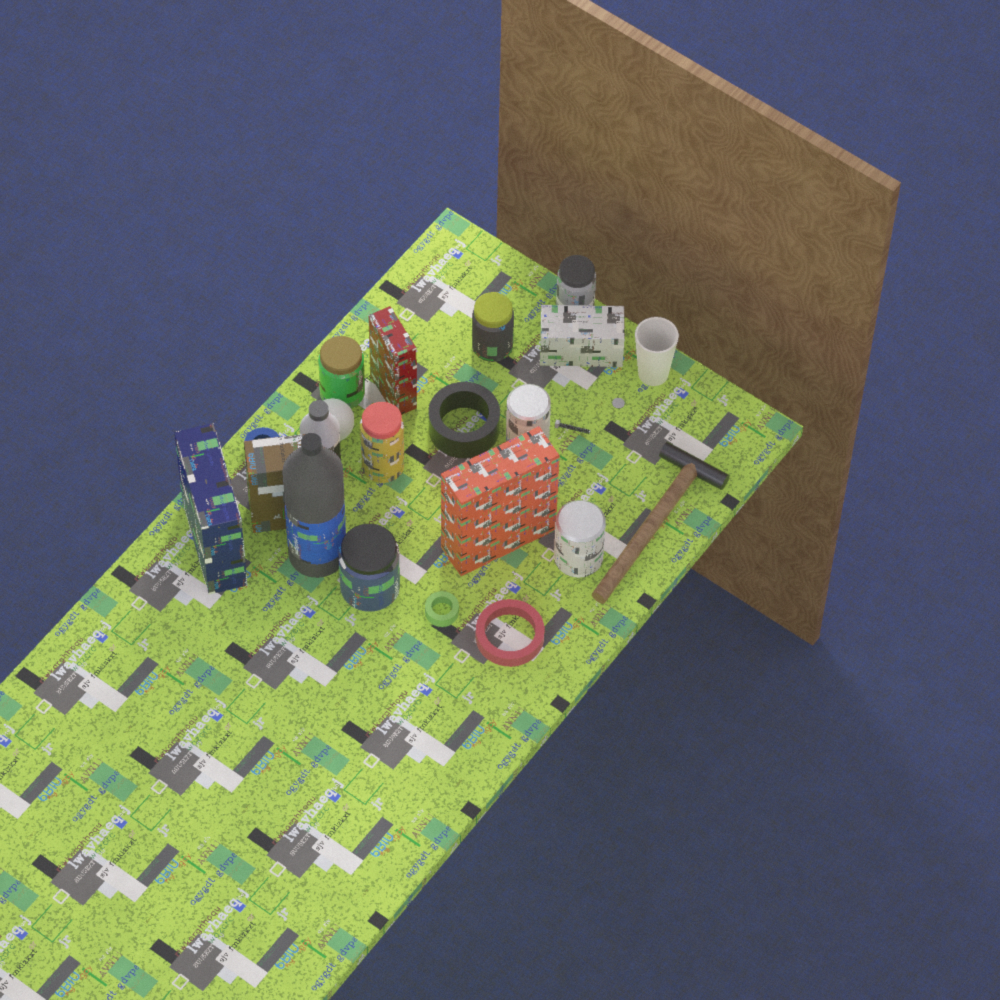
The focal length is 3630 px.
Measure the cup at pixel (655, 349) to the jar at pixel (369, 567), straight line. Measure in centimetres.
63 centimetres.
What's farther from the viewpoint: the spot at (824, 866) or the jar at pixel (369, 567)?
The spot at (824, 866).
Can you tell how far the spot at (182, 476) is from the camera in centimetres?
540 centimetres.
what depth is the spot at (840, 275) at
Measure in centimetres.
553 centimetres.
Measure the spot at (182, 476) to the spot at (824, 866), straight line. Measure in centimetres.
146 centimetres.
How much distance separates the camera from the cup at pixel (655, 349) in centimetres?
564 centimetres.
